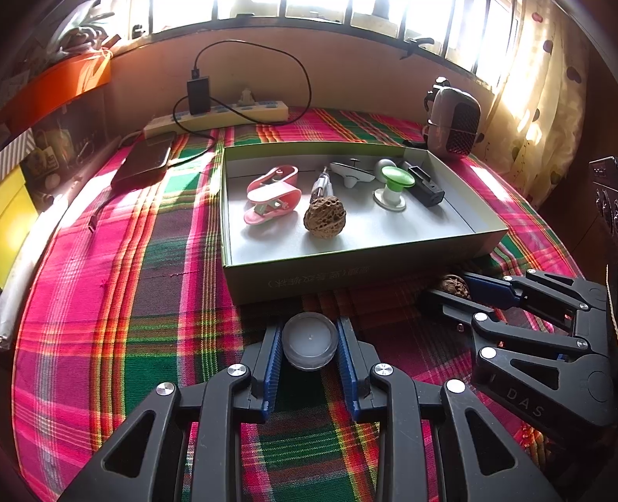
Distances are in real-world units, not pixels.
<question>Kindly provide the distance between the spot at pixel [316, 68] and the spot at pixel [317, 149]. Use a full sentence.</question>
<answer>Between the spot at pixel [316, 68] and the spot at pixel [317, 149], the distance is 13.6 inches.</answer>
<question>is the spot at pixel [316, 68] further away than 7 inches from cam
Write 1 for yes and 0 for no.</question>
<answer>1</answer>
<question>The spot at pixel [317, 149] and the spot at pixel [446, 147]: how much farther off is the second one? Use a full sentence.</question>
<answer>With the spot at pixel [317, 149] set to zero depth, the spot at pixel [446, 147] sits at 4.0 inches.</answer>
